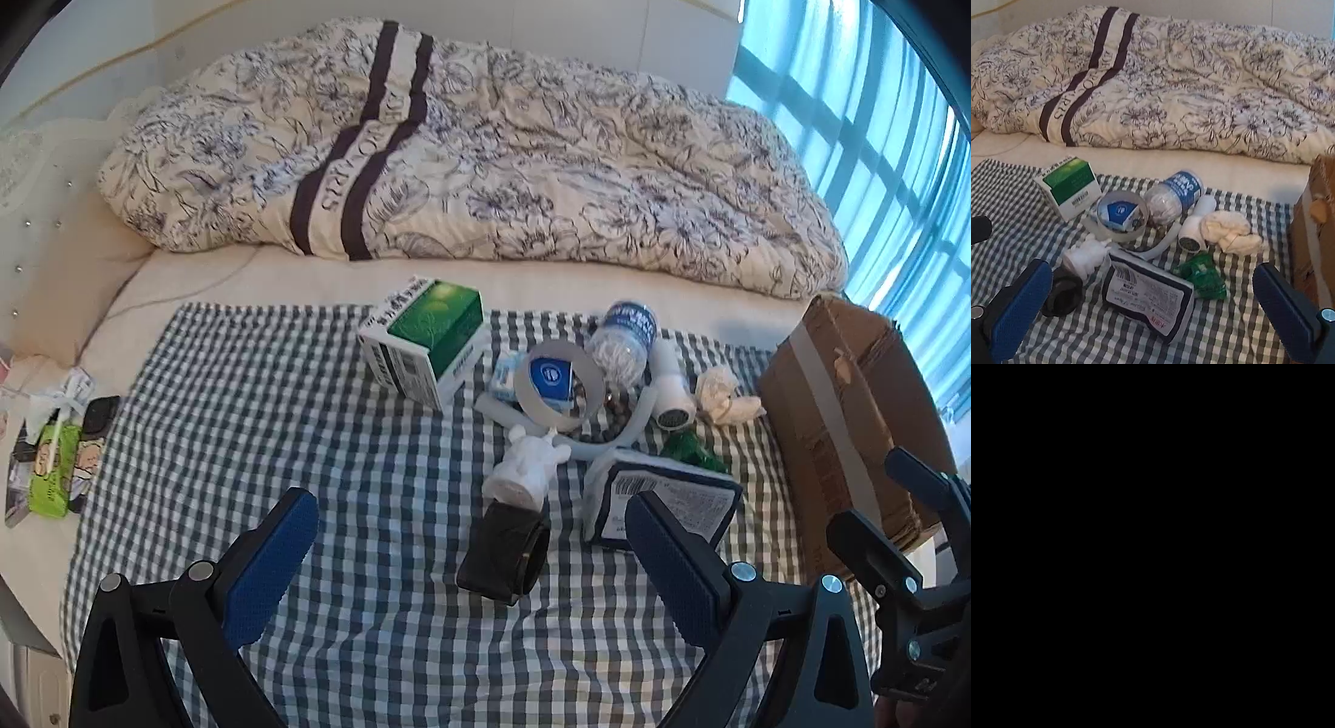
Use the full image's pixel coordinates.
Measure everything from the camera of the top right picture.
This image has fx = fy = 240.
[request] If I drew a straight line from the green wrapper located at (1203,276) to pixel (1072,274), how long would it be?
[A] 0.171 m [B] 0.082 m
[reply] [A]
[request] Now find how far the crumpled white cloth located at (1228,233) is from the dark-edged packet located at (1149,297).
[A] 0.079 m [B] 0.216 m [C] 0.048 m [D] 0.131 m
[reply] [D]
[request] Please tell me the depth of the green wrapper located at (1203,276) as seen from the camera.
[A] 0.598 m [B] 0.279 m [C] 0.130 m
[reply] [B]
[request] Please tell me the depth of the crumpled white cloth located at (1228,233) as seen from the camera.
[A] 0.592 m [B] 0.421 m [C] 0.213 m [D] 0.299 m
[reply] [D]
